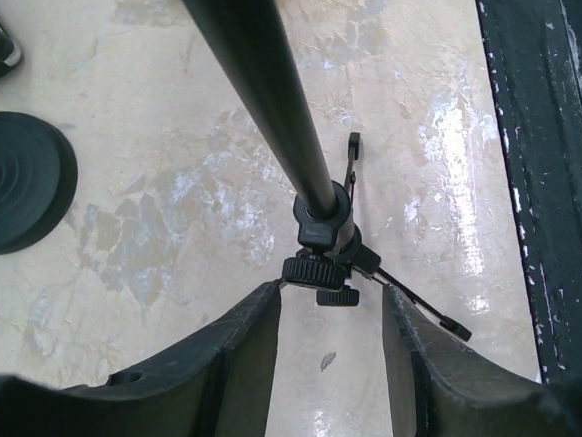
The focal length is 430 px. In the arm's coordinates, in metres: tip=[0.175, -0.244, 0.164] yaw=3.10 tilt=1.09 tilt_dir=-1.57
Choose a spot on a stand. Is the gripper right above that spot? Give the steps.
Stand: at (1, 164)
Going straight down, the gripper lands at: (359, 314)
Error right in the image: about -0.261 m
Error up in the image: about 0.107 m
Image right, in the arm's axes = (cos(yaw), sin(yaw)) = (cos(3.10), sin(3.10)) = (-0.999, 0.042)
Image up, in the arm's axes = (-sin(yaw), cos(yaw)) = (-0.042, -0.999)
Move = error right * image right + error up * image up = -0.261 * (-0.999, 0.042) + 0.107 * (-0.042, -0.999) = (0.256, -0.118) m
Target = tip + move = (0.175, -0.244) + (0.256, -0.118) = (0.431, -0.362) m
Length of the move = sqrt(0.256^2 + (-0.118)^2) = 0.282 m
Lined up (within 0.02 m)? 0.282 >= 0.02, so no
